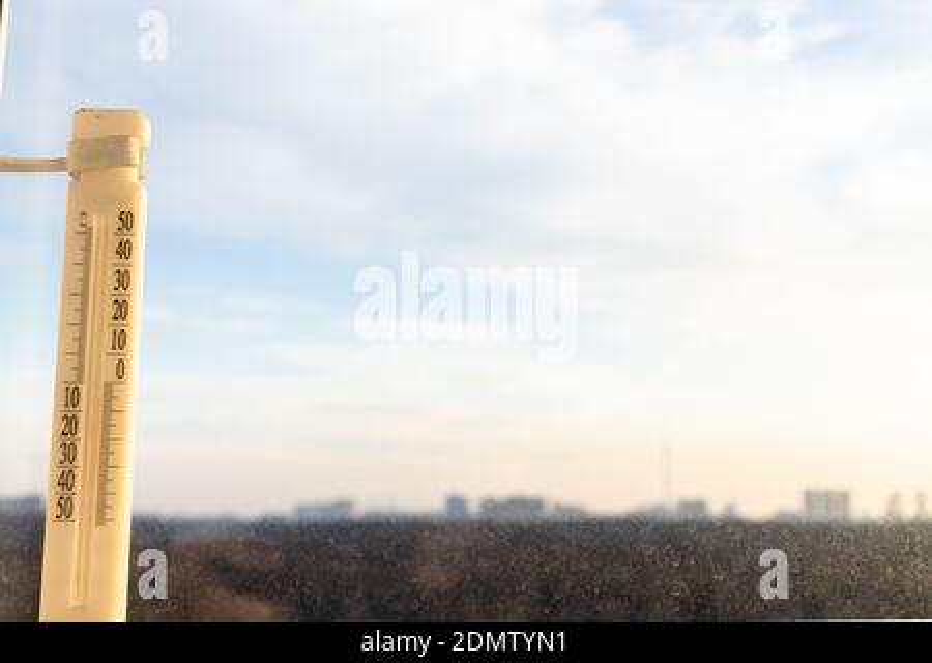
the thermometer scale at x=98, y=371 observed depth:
19 in
